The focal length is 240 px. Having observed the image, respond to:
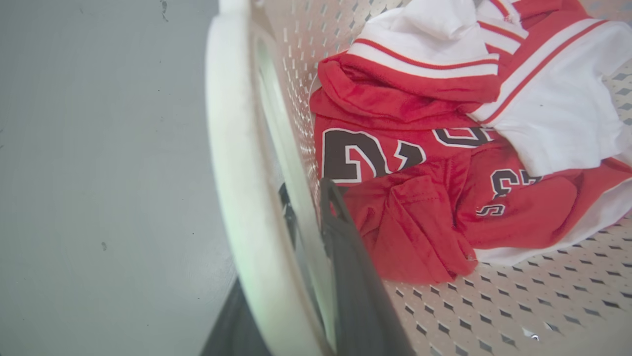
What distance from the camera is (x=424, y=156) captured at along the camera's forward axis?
0.19 metres

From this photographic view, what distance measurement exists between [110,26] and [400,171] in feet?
1.69

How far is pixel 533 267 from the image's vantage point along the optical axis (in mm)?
170

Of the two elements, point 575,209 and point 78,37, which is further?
point 78,37

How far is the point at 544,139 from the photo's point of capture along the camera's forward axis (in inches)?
6.65

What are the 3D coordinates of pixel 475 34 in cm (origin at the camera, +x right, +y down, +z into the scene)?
(11.6, -9.8, 17.0)

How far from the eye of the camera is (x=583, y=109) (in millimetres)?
163

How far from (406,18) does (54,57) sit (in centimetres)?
56.5

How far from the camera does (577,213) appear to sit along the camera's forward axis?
0.561ft

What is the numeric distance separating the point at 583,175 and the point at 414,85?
144 millimetres

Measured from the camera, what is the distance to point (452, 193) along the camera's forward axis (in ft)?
0.63

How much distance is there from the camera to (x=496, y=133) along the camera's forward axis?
184mm

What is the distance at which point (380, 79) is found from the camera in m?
0.19

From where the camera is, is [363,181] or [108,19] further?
[108,19]

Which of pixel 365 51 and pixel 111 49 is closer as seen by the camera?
pixel 365 51

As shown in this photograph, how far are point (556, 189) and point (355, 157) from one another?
0.487 feet

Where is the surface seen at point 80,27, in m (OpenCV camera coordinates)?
(-0.399, -0.244, 0.391)

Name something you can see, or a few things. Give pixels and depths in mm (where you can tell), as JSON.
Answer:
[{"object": "white handle", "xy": [232, 173]}, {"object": "red-and-white jerseys", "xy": [419, 207], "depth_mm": 186}]
